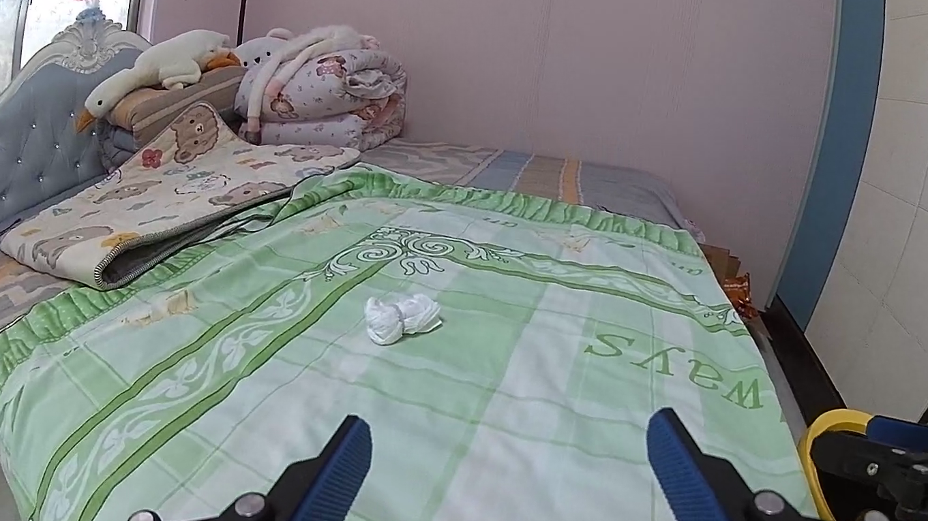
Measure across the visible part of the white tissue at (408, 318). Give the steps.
Physical span ≈ 7.9 cm
Edge pixels: (366, 322), (439, 316)
Span in the image = √((439 - 366)² + (322 - 316)²) = 73 px
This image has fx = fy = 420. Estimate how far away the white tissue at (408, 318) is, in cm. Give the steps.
Distance from the camera = focal length · physical span / span in the image = 420 · 7.9 / 73 = 45.5 cm
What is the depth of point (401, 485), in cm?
26.7
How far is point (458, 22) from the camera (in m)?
1.49
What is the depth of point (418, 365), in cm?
39.4
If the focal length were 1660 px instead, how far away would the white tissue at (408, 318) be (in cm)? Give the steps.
Distance from the camera = focal length · physical span / span in the image = 1660 · 7.9 / 73 = 179.6 cm
